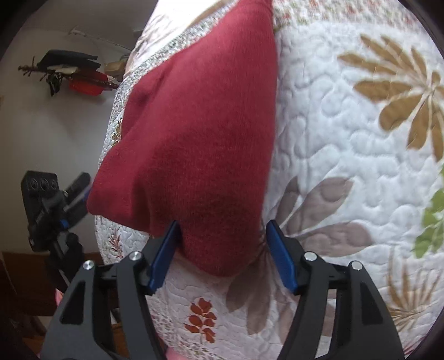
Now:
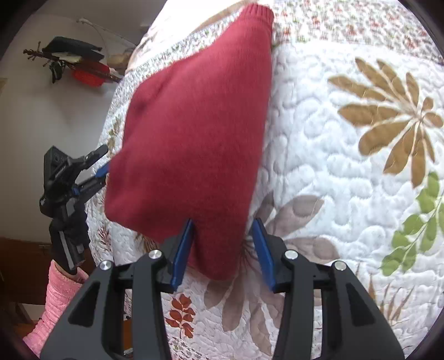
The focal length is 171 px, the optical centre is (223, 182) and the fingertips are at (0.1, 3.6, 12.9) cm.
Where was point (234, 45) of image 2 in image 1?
[236, 27]
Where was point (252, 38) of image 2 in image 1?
[254, 20]
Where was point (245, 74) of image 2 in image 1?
[252, 53]
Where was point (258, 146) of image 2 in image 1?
[270, 123]
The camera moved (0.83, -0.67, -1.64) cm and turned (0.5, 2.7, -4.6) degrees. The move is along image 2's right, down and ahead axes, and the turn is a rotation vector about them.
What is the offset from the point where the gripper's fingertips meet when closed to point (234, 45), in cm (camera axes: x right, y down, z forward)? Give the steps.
Same point in image 1: (236, 27)
Lens distortion: too large to triangulate
Estimated depth ≈ 13.1 cm
Right of the camera ≈ 1.1 cm
Down from the camera ≈ -13.8 cm
Offset = (right, down, depth) - fingertips = (1.1, -13.8, 13.1) - (0.1, 3.6, 12.9) = (1.0, -17.4, 0.2) cm
Between the fingers? no
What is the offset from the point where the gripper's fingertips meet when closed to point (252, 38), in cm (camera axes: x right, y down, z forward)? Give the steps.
Same point in image 1: (254, 20)
Lens distortion: too large to triangulate
Estimated depth ≈ 13.0 cm
Right of the camera ≈ 3.1 cm
Down from the camera ≈ -15.1 cm
Offset = (right, down, depth) - fingertips = (3.1, -15.1, 13.0) - (0.1, 3.6, 12.9) = (3.0, -18.7, 0.1) cm
Between the fingers? no
